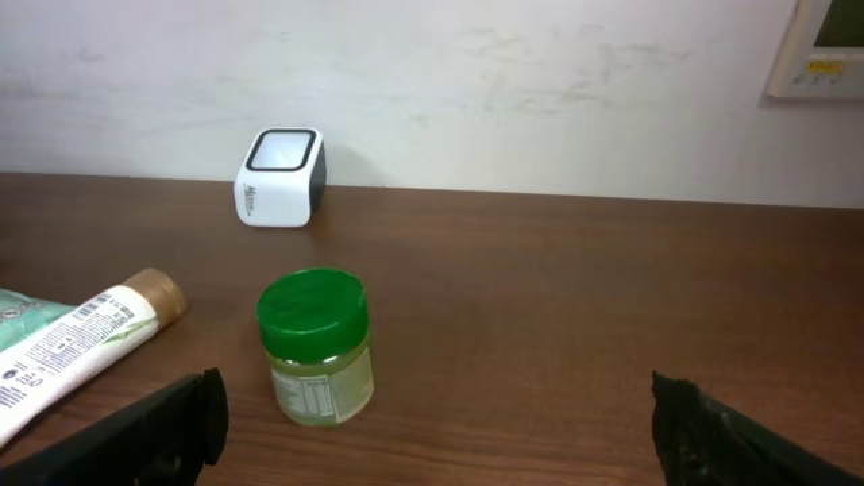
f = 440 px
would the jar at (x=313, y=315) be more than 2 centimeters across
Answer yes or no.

Yes.

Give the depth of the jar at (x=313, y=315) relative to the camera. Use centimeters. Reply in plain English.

The estimated depth of the jar at (x=313, y=315) from the camera is 25.5 centimeters.

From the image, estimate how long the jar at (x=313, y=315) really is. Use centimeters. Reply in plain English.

Measured along its longest side, the jar at (x=313, y=315) is about 10.0 centimeters.

